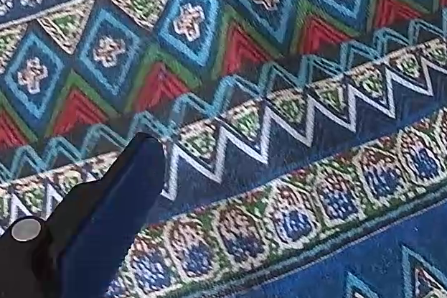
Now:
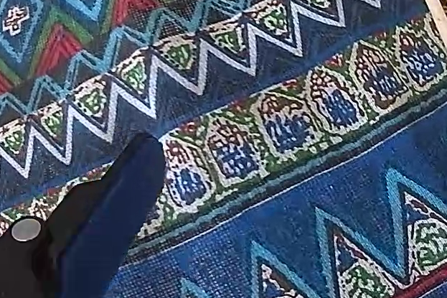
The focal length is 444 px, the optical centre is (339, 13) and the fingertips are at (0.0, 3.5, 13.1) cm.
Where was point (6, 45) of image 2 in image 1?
[99, 75]
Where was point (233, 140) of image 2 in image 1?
[338, 187]
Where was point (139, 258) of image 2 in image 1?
[244, 288]
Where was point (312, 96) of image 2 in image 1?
[402, 152]
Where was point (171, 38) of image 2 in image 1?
[283, 92]
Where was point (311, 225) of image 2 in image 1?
[398, 260]
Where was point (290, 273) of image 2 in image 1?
out of view
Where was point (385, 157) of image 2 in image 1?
out of view
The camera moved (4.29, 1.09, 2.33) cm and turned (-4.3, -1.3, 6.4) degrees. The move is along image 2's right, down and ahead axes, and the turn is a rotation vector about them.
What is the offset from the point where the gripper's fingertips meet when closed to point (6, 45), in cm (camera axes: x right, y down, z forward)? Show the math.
In image 1: (99, 75)
Lens distortion: too large to triangulate
Depth by eye ≈ 14.0 cm
Right of the camera ≈ -13.3 cm
Down from the camera ≈ 1.3 cm
Offset = (right, down, depth) - fingertips = (-13.3, 1.3, 14.0) - (0.0, 3.5, 13.1) = (-13.3, -2.2, 0.9) cm
Would the fingertips close on that exact spot? no
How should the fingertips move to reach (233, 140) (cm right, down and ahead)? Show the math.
In image 1: (338, 187)
Lens distortion: large, but it mostly cancels out here
With the camera's turn undone = (338, 187) rotated by (4.3, 1.3, -6.4) degrees = (365, 148)
Parallax in x = 365 - 233 = 132 px
Pixels from centre = 365 - 339 = 26 px
Depth = (focal length × move right - pixels from centre × move ahead) / parallax = (444 × 4.29 - 26 × 2.33) / 132 = (1904.76 - 60.58) / 132 = 1844.18 / 132 = 14.0 cm
Right of the camera ≈ -3.5 cm
Down from the camera ≈ 4.2 cm
Offset = (right, down, depth) - fingertips = (-3.5, 4.2, 14.0) - (0.0, 3.5, 13.1) = (-3.5, 0.7, 0.9) cm
Would the fingertips close on that exact spot? maybe
